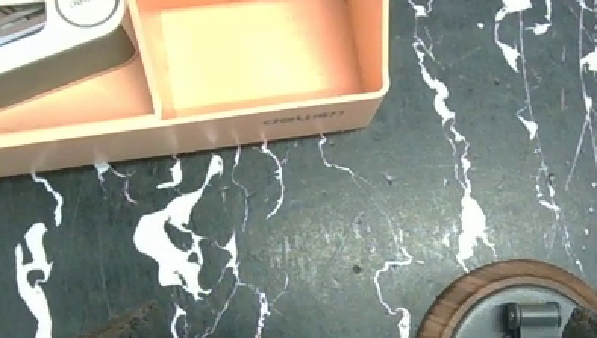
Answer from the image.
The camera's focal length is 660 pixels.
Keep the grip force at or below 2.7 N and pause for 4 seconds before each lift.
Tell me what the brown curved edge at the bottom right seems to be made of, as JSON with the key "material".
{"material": "wood"}
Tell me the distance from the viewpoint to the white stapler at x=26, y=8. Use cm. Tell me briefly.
Close to 23.8 cm.
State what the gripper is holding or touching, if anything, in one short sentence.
The gripper does not appear to be holding anything.
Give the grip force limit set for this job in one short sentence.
The grip force limit is 2.7 N.
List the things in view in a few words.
peach organizer, white stapler-like object, round wood-rimmed object, dark marbled surface
